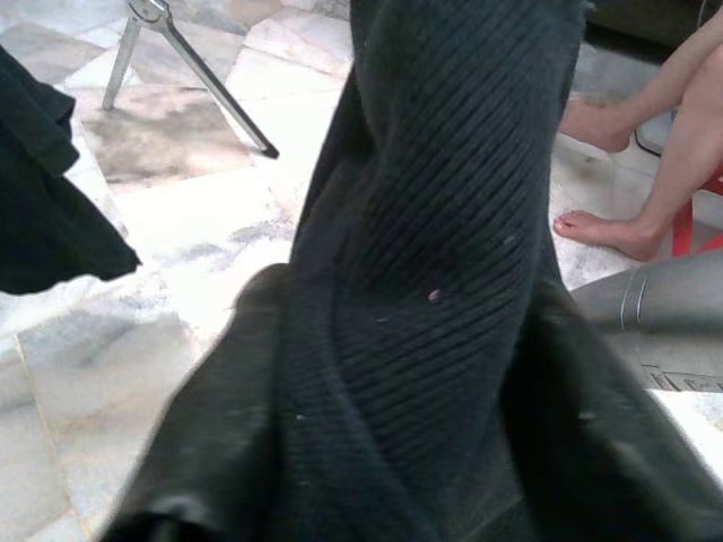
In this image, is pixel (705, 159) over 59 cm away from the camera? -> yes
How far off is pixel (72, 209) from whoever took this picture in centimetres? Round it. Reply in plain English. -> About 52 cm.
In this picture, how far from the camera is pixel (157, 323) in centimetres? Round it. Reply in plain English. -> It's about 80 cm away.
At what distance from the camera does pixel (645, 355) appear in centimetres? Round it. Reply in plain English. -> Maybe 33 cm.
Looking at this photo, what's the depth of pixel (181, 277) in centimetres? Round it. Reply in plain English. -> I'd say 85 cm.
what is distance between pixel (181, 277) and pixel (645, 355)
(Unit: centimetres) Round it. Reply in plain English. -> 76 cm or so.
Find the distance between pixel (680, 92) and the camera. (Unit: centimetres) Round it. Reply in plain English. -> Pixel (680, 92) sits about 86 cm away.
